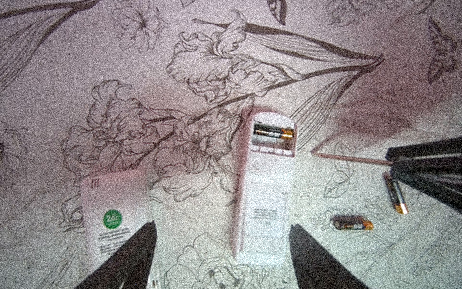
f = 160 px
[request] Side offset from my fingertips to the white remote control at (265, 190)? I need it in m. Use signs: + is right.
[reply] 0.047
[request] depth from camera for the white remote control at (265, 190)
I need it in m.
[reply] 0.169
